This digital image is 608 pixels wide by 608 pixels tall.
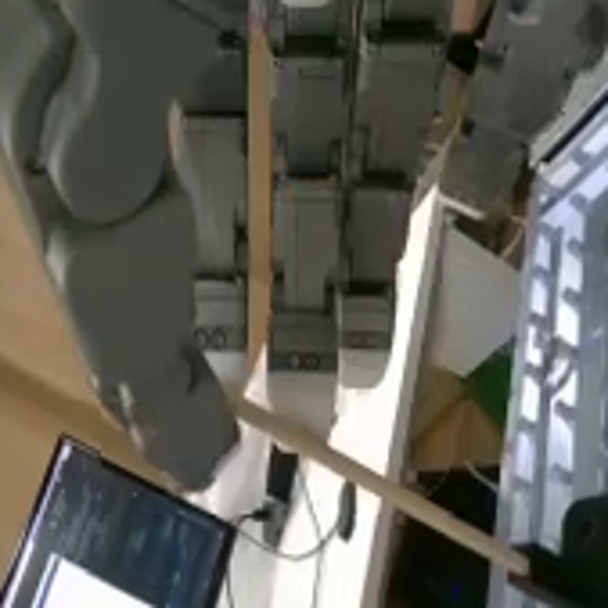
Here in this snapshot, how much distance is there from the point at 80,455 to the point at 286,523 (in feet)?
1.192

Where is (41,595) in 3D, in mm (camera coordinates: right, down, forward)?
(-421, 352, 747)

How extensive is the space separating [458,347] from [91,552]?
0.623 meters

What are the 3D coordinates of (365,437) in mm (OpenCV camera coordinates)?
(79, 131, 642)

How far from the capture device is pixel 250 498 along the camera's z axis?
92.7cm

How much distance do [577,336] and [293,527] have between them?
631 mm

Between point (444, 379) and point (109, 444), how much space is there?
5.290ft

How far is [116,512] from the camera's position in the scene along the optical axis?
0.794 meters

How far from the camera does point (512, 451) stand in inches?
10.32

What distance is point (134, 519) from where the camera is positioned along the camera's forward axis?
0.794 m

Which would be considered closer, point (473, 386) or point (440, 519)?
point (440, 519)

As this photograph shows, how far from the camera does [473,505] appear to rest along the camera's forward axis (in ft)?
2.582

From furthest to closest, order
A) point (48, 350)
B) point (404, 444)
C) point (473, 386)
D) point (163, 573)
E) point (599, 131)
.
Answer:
point (48, 350) → point (473, 386) → point (163, 573) → point (404, 444) → point (599, 131)

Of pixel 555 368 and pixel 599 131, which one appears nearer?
pixel 555 368

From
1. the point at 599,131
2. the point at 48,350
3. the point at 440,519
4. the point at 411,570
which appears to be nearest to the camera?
the point at 440,519

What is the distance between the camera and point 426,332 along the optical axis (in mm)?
656

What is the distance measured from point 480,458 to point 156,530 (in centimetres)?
118.5

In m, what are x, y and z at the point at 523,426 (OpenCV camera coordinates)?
(0.116, 0.049, 0.263)

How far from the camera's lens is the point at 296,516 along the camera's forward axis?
0.802 meters

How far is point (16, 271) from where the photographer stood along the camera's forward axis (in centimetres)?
245.5

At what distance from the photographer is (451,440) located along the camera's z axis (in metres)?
1.833

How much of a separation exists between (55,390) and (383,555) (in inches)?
90.46

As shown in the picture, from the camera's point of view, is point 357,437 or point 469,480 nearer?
point 357,437
